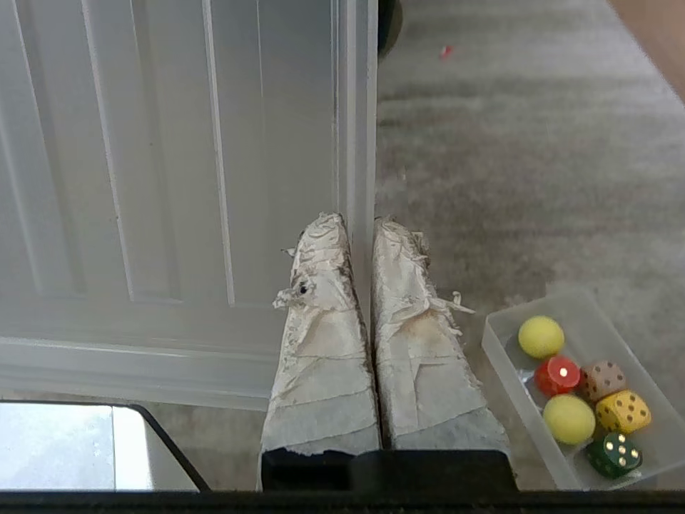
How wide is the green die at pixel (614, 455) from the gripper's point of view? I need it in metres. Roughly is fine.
around 0.06 m
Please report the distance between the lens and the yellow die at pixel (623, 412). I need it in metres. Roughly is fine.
around 0.63 m
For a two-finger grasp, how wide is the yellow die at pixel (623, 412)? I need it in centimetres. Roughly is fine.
around 7 cm
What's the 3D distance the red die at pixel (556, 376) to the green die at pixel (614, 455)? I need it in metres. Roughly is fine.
around 0.12 m
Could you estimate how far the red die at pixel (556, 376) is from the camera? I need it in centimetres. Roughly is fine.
around 67 cm
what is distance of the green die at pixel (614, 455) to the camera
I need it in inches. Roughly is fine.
around 24 in
